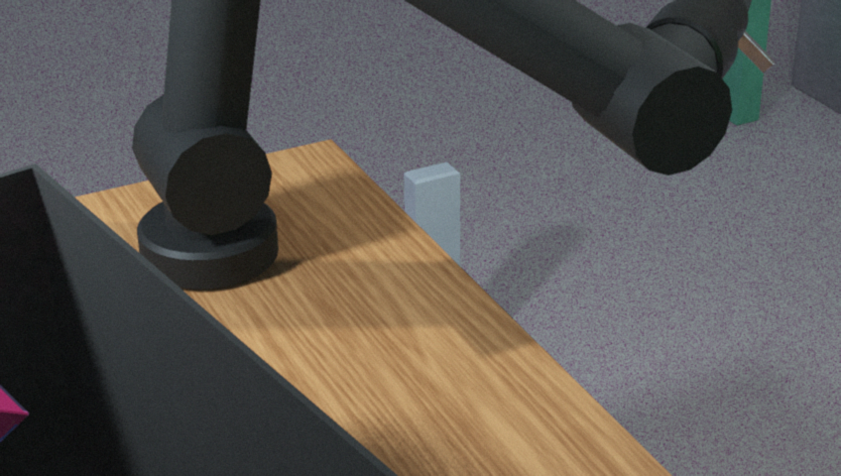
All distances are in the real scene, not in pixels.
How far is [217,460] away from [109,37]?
2.779 meters

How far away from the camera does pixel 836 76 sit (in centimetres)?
308.1

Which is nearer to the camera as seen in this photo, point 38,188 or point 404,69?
point 38,188

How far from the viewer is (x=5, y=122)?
3122 millimetres

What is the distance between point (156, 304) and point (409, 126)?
2.248 m

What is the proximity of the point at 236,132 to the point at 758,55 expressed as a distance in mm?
454

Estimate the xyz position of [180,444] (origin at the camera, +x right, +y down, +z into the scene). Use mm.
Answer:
(-138, 119, 890)

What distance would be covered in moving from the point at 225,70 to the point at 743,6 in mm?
440

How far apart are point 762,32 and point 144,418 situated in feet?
7.437

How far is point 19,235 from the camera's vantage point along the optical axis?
0.965 metres

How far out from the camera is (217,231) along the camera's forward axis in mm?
1224

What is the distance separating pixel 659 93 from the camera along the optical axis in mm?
1123

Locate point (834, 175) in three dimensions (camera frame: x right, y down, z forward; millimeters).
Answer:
(770, -117, 2878)

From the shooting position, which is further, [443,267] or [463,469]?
[443,267]

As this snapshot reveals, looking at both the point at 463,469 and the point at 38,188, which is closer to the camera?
the point at 38,188

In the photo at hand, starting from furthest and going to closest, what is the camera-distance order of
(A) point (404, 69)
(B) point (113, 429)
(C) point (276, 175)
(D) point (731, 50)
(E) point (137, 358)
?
1. (A) point (404, 69)
2. (C) point (276, 175)
3. (D) point (731, 50)
4. (B) point (113, 429)
5. (E) point (137, 358)

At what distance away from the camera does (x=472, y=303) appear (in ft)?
3.999

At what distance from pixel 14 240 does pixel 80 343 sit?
7.7 cm

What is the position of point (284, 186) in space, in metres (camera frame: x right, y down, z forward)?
(-0.123, -0.046, 1.393)

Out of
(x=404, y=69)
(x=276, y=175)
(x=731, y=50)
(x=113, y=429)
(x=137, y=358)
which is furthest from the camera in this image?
(x=404, y=69)

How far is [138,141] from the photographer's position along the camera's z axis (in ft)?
4.093

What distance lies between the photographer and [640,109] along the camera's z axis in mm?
1122

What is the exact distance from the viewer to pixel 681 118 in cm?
114.3
